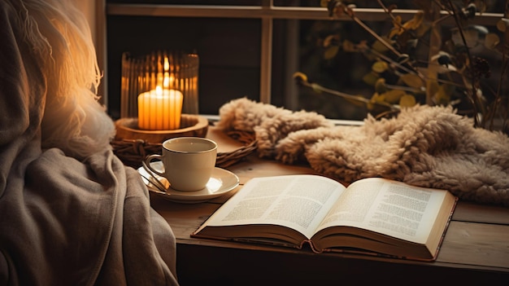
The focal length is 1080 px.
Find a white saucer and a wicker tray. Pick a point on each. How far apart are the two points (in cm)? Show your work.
White saucer: at (197, 196), depth ≈ 144.5 cm
Wicker tray: at (147, 148), depth ≈ 157.4 cm
Offset across the image ≈ 10.2 cm
Depth offset = 157.4 - 144.5 = 12.9 cm
Straight-line distance = √(offset across the image² + depth offset²) = √(10.2² + 12.9²) = 16.4 cm
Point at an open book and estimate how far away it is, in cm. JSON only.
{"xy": [335, 216], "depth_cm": 135.6}
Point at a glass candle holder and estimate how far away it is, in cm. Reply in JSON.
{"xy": [159, 88], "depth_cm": 167.2}
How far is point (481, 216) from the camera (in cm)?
143.4
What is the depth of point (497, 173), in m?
1.50
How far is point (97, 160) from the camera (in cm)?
145.7
